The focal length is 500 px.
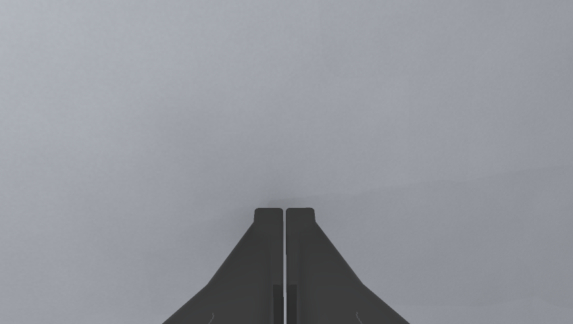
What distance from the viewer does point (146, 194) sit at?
115 millimetres

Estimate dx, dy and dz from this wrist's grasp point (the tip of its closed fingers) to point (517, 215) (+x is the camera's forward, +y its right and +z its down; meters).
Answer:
(0.032, 0.072, -0.001)

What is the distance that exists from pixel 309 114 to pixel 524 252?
0.10m

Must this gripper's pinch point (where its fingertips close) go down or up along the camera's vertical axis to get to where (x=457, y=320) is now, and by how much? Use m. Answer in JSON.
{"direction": "down", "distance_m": 0.037}

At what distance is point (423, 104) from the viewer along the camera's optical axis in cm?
12.7

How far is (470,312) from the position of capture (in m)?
0.17

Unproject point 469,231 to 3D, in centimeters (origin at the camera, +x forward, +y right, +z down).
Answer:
(15.4, 5.6, 2.1)

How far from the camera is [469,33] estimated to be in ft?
0.40

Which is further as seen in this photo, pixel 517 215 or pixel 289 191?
pixel 517 215

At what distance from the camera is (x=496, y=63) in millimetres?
128

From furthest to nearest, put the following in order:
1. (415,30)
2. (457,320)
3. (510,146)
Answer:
(457,320), (510,146), (415,30)

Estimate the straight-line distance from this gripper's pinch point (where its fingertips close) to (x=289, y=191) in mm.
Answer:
10

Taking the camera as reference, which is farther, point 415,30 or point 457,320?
point 457,320

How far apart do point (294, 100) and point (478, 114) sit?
0.05 metres

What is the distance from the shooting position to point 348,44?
113mm

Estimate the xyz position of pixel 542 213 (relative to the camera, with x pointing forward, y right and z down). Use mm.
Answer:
(160, 82, 16)

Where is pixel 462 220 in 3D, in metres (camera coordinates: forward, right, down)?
(0.151, 0.053, 0.017)

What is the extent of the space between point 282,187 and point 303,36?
38mm

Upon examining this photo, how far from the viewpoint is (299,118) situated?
11.8 cm

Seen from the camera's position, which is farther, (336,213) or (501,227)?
(501,227)

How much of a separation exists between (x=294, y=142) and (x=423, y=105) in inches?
1.35

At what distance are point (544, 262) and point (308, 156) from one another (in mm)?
103

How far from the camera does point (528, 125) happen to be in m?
0.14

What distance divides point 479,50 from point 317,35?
43 mm

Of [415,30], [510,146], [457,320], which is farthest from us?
[457,320]

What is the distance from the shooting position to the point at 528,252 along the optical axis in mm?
167
